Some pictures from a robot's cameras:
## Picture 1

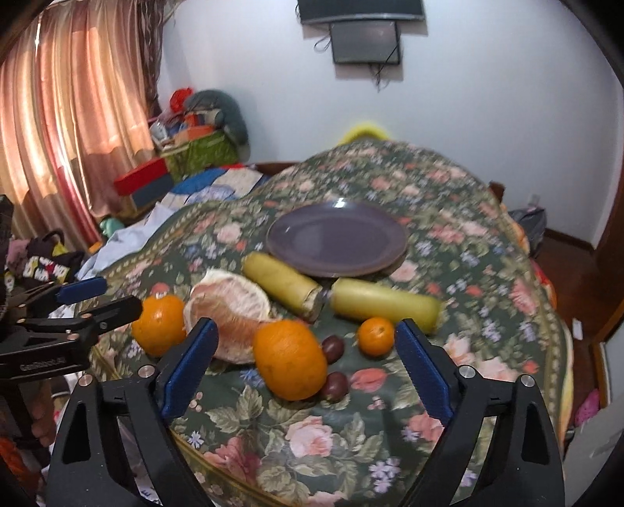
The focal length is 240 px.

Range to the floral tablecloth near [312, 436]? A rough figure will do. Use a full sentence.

The floral tablecloth near [312, 436] is at a depth of 0.14 m.

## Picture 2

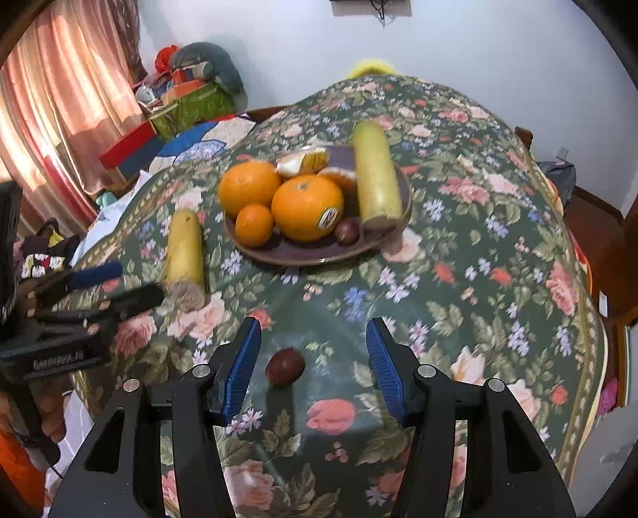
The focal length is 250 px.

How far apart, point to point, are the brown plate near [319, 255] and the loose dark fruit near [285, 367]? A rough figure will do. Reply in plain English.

Straight-line distance, the brown plate near [319, 255] to the loose dark fruit near [285, 367]: 0.09 m.

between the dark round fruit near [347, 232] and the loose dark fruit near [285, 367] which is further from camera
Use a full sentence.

Checking the dark round fruit near [347, 232] against the loose dark fruit near [285, 367], the farther from the camera turns out to be the dark round fruit.

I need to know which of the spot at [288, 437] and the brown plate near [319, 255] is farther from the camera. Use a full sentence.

Checking the spot at [288, 437] against the brown plate near [319, 255], the farther from the camera turns out to be the brown plate near [319, 255].

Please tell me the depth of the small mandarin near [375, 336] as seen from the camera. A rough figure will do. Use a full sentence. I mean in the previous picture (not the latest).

The z-distance from the camera to the small mandarin near [375, 336] is 0.19 m.

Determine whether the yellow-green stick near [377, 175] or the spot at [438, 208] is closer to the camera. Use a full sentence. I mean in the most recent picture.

The nearer to the camera, of the yellow-green stick near [377, 175] and the spot at [438, 208], is the yellow-green stick near [377, 175].

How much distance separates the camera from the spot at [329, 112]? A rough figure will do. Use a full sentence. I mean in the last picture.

Along the camera's viewing axis, the spot at [329, 112] is 0.41 m out.

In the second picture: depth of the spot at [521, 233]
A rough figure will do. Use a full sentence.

Seen from the camera, the spot at [521, 233] lies at a depth of 0.19 m.

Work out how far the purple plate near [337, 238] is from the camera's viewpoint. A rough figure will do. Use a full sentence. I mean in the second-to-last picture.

The depth at the purple plate near [337, 238] is 0.34 m.

